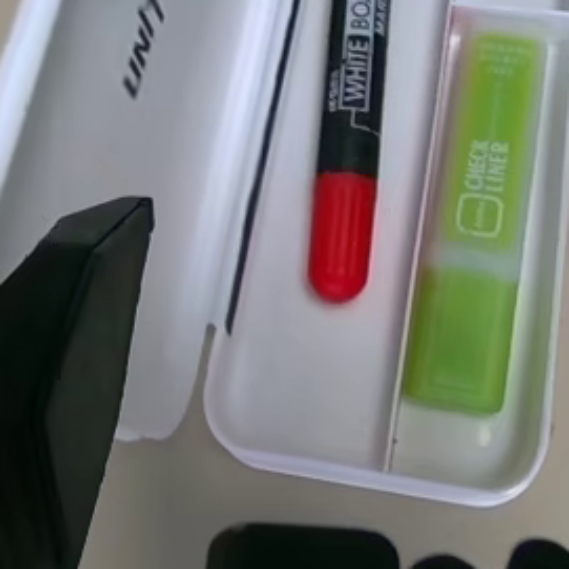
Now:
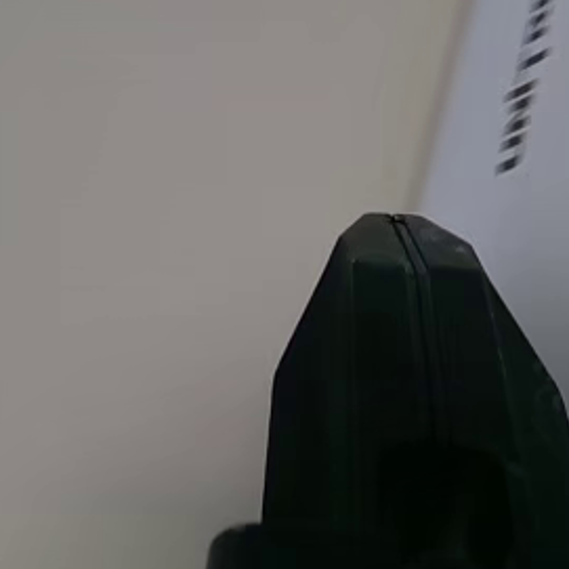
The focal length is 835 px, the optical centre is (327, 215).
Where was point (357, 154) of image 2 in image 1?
hidden
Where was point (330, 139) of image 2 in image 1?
hidden
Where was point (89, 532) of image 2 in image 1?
out of view
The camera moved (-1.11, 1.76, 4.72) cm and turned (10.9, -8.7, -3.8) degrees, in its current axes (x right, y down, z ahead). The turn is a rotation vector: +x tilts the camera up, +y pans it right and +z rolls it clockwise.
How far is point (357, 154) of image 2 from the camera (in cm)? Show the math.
Same point in image 1: hidden, so can't triangulate
Depth by eye ≈ 21.6 cm
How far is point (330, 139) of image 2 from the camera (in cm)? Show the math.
Same point in image 1: hidden, so can't triangulate
Depth by eye ≈ 22.0 cm
